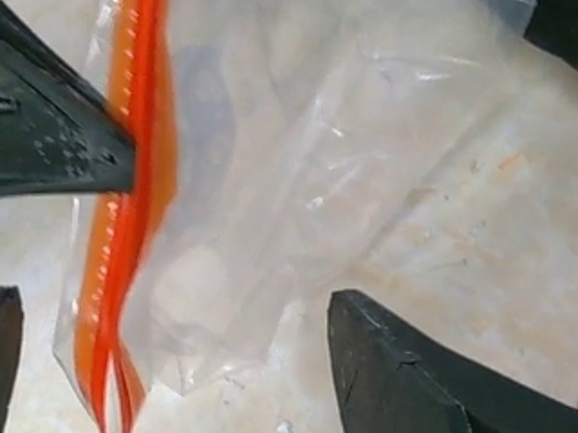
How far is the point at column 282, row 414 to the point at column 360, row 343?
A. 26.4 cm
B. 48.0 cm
A
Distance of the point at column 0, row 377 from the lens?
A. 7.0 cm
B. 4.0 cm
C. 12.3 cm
C
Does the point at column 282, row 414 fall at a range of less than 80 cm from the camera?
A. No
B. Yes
B
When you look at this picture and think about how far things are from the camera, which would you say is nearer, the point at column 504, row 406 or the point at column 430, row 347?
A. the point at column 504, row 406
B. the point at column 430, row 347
A
